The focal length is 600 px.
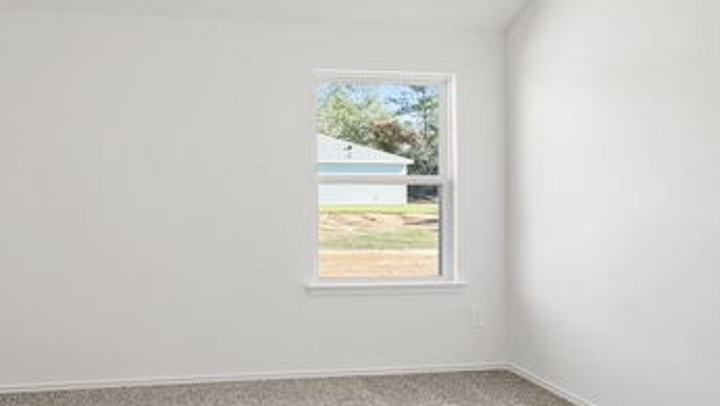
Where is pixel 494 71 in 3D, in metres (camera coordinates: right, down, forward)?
(0.82, -0.83, 3.99)

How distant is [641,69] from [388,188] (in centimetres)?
155

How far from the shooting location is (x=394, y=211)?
3.94 m

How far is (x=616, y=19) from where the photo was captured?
3091 millimetres

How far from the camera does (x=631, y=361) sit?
3006mm

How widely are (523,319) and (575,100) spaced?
133 centimetres

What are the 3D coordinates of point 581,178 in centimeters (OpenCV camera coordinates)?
(112, -13, 333)

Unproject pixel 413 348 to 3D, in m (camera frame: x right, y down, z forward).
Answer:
(0.31, 0.90, 3.83)

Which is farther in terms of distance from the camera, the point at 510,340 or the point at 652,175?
the point at 510,340

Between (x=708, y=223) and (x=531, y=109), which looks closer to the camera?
(x=708, y=223)

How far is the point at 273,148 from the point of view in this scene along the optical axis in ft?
11.8

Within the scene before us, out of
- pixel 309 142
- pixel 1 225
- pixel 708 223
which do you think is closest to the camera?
pixel 708 223

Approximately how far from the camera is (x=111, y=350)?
329cm

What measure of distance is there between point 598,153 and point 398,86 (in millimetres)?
1303

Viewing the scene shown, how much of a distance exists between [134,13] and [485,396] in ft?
9.50

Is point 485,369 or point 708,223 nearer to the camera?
point 708,223

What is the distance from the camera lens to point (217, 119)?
11.4 feet

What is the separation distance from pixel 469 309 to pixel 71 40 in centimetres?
288

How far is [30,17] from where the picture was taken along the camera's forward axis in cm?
314

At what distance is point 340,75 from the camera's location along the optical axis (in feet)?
12.4

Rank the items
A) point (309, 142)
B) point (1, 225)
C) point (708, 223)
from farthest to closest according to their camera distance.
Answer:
point (309, 142)
point (1, 225)
point (708, 223)

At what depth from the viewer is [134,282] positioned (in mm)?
3325

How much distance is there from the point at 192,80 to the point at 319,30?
2.73 ft
